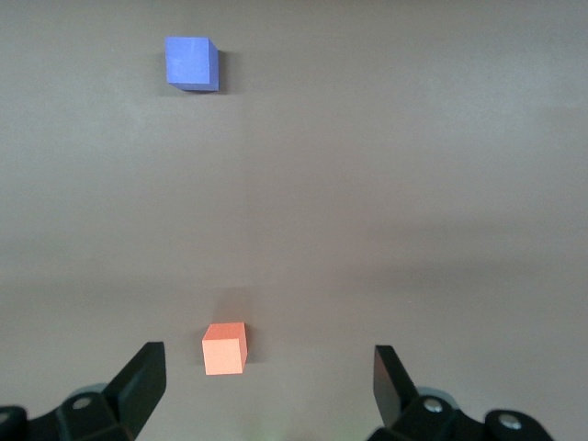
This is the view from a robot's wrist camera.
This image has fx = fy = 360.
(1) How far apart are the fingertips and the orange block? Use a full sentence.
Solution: From the fingertips, the distance to the orange block comes to 44.6 cm.
